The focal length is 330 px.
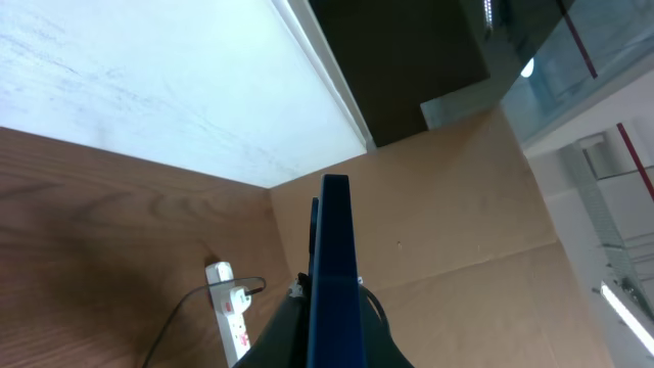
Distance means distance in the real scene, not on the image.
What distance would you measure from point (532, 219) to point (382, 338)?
38.49 inches

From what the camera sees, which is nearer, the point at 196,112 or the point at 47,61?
the point at 47,61

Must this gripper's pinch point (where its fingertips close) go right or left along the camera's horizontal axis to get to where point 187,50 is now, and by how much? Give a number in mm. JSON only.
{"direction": "left", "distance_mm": 154}

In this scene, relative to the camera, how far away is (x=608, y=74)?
2429 millimetres

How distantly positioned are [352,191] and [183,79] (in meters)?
0.699

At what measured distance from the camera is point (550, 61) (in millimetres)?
2858

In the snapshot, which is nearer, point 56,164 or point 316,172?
point 56,164

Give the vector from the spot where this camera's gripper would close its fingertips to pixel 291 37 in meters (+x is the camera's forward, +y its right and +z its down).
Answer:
(0.297, -0.044, -0.208)

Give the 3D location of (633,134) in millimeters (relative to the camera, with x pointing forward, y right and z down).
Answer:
(2402, 2217, -364)

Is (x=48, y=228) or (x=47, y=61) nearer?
(x=47, y=61)

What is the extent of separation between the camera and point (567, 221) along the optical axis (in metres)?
2.862

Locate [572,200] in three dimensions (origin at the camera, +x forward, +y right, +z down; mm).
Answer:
(2868, 2119, 145)

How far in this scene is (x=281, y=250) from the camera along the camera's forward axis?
1.072m

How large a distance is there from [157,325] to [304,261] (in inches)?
23.23

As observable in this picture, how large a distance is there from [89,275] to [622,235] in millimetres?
3222

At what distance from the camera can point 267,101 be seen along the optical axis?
1.735 ft

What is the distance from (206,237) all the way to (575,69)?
311.9cm

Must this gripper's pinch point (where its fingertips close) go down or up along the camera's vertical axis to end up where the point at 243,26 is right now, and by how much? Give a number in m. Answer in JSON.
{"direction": "up", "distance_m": 0.200}

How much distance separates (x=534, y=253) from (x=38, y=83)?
40.97 inches

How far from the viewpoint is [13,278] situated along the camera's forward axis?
35.0 cm

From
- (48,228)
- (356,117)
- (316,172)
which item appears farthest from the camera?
(316,172)

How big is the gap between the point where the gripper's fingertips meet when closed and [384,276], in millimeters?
936

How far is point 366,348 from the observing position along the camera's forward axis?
0.062 meters

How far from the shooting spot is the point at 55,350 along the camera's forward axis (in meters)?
0.365

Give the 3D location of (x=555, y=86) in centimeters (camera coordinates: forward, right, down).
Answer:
(283.7, 194.7, -84.4)

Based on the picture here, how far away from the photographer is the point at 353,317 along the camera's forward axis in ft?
0.233

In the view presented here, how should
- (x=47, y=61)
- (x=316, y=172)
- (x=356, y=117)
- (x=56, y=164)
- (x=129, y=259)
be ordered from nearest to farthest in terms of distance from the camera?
(x=47, y=61) → (x=56, y=164) → (x=129, y=259) → (x=356, y=117) → (x=316, y=172)
